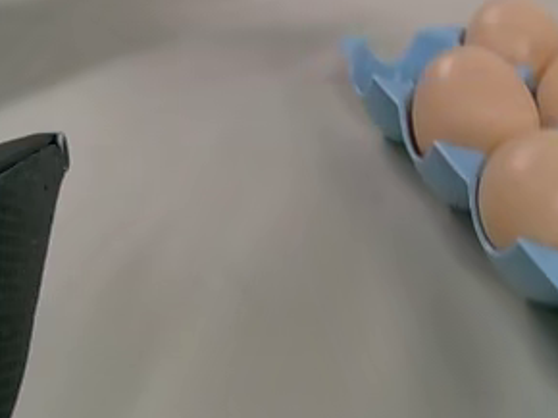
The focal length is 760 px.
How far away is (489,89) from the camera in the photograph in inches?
9.37

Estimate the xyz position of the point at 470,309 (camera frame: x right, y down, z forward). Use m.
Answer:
(0.055, 0.028, 0.222)

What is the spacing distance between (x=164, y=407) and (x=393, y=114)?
0.135 m

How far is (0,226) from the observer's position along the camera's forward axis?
0.266 ft

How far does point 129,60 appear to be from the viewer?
329mm

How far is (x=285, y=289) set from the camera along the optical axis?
0.222m

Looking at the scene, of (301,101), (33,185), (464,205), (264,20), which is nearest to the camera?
(33,185)

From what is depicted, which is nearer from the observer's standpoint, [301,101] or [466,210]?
[466,210]

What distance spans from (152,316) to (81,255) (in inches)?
1.30

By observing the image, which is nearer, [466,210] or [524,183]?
[524,183]

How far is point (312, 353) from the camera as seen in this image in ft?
0.669

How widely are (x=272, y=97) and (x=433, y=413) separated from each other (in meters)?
0.159

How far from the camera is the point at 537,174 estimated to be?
20.3 cm

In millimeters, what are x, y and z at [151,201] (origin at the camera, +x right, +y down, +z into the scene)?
(-41, -3, 250)

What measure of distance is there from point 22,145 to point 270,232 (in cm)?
15.4

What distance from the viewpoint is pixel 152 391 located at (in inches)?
7.44

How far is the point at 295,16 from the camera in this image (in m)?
0.383

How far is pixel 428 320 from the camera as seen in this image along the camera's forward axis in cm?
21.7

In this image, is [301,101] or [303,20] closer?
[301,101]

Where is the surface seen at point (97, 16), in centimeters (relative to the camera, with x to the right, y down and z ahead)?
(-8.9, -9.4, 36.5)

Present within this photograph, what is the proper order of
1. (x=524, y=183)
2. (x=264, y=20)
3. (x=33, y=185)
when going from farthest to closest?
(x=264, y=20) → (x=524, y=183) → (x=33, y=185)

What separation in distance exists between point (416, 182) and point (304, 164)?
0.132 ft

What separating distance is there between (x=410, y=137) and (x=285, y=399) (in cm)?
10.3
